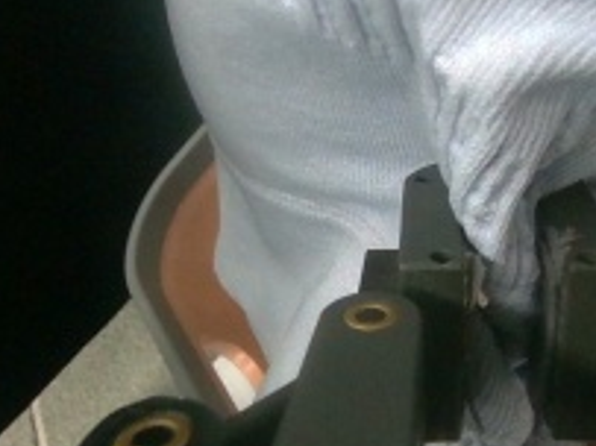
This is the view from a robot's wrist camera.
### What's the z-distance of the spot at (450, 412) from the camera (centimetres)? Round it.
I'd say 8 cm.

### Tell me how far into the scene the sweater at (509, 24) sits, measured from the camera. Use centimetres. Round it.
About 8 cm.

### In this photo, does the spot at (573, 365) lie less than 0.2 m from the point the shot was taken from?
yes

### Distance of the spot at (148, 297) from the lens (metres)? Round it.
Roughly 0.22 m.

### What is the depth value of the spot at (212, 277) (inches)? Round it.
The depth is 10 in.

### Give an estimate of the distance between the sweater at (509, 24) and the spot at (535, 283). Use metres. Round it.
Just about 0.04 m.

